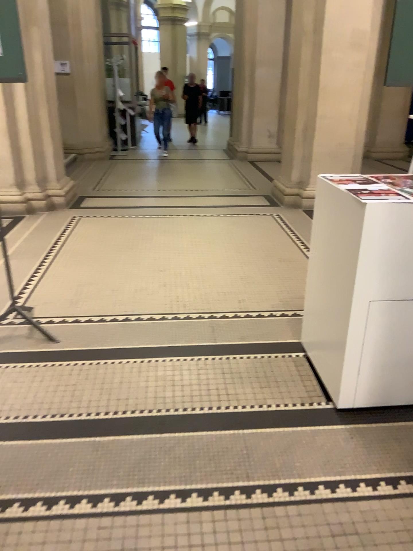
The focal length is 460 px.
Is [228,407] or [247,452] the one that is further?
[228,407]

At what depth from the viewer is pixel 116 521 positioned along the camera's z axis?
158cm

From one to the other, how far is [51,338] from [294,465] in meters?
1.61

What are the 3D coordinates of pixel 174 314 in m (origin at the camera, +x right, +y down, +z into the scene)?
(-0.21, 0.30, 3.03)

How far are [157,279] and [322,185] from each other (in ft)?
5.88

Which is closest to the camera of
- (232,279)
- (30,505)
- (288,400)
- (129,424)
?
(30,505)

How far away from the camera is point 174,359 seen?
2545 millimetres

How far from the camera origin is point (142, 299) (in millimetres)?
3240

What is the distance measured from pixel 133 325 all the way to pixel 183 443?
1.09 metres

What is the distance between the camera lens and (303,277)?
11.9ft

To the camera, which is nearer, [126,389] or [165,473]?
[165,473]

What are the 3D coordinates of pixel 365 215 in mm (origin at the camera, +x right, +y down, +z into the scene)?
(614, -208, 1751)

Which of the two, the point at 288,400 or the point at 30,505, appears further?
the point at 288,400

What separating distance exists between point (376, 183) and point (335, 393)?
3.24ft

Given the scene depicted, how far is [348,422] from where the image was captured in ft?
6.76

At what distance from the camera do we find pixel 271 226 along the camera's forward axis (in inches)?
193

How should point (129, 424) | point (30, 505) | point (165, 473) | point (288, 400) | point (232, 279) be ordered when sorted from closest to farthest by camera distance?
1. point (30, 505)
2. point (165, 473)
3. point (129, 424)
4. point (288, 400)
5. point (232, 279)

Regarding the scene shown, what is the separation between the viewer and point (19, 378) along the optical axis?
2.34 m

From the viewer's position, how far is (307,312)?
2.40 m

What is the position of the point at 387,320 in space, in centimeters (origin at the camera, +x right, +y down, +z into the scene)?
(77, 22, 193)

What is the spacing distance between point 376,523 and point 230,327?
4.78 ft

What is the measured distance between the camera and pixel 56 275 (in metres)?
3.59

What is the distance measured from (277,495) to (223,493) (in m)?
0.20
